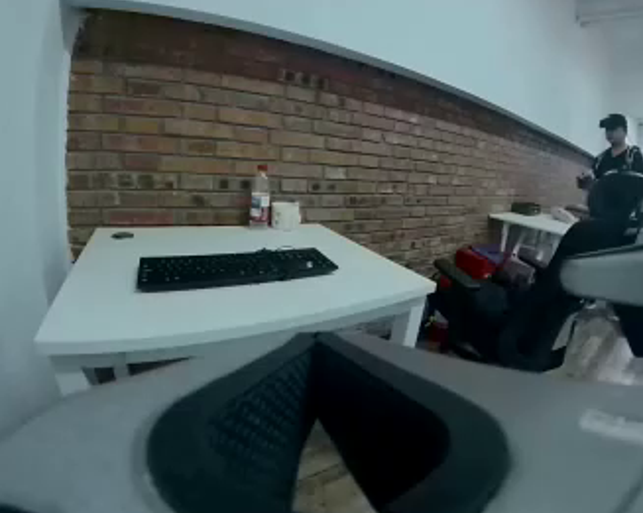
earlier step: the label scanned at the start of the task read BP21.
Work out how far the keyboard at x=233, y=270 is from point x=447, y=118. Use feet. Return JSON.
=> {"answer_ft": 4.5}
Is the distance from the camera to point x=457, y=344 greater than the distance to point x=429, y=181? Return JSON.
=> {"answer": false}
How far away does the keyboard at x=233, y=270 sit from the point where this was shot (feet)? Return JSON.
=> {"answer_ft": 2.0}
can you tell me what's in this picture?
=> a gripper's view of a white table against a brick wall, with a black keyboard, a bottle with a red cap and a white mug on it, and a person in a cap off to the right.
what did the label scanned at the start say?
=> it said BP21
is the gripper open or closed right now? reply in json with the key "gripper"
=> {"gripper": "closed"}
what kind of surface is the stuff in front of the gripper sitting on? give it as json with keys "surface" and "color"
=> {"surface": "table", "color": "white"}
